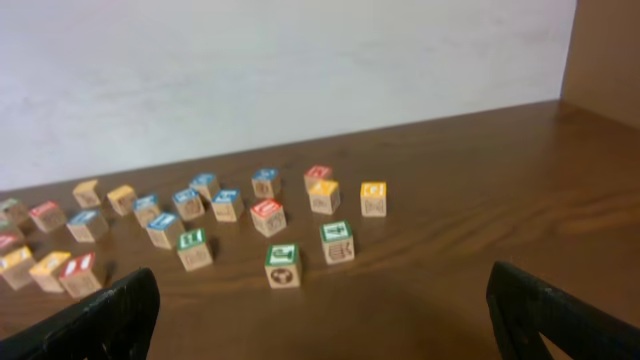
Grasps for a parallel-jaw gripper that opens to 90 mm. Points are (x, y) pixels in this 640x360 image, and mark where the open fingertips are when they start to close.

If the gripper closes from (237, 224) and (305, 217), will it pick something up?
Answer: Yes

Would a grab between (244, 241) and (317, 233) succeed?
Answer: No

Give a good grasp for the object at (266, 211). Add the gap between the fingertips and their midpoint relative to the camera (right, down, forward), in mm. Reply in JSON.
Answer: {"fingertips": [[252, 234], [287, 213]], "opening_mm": 53, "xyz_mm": [-57, 56, 401]}

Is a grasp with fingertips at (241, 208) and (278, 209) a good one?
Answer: No

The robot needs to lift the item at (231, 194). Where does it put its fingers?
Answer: [[230, 226], [244, 196]]

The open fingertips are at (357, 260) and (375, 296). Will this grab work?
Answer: No

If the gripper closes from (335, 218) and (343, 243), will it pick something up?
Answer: No

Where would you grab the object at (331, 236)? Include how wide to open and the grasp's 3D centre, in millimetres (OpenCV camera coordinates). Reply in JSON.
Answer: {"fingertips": [[314, 252], [361, 243]], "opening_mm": 51, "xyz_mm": [23, 75, 347]}

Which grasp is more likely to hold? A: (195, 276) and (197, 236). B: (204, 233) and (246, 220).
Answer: A

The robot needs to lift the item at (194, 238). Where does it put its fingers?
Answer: [[174, 262], [221, 247]]

